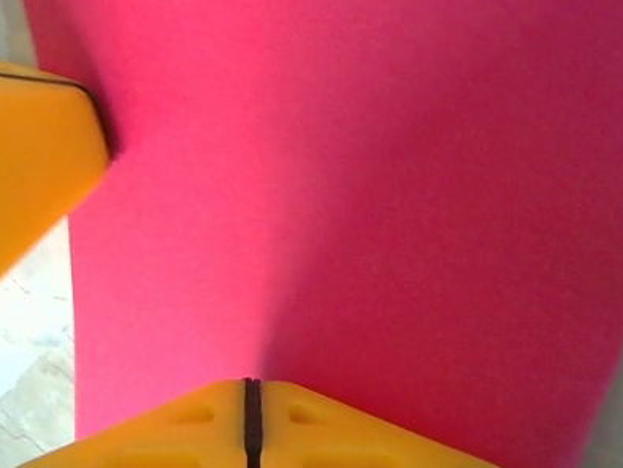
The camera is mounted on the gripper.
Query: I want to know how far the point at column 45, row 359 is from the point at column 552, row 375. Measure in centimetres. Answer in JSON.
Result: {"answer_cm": 13.5}
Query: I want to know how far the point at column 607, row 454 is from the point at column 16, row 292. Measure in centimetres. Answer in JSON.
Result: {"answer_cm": 13.6}
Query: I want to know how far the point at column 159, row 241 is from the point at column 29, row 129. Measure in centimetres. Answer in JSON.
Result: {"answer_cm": 3.0}
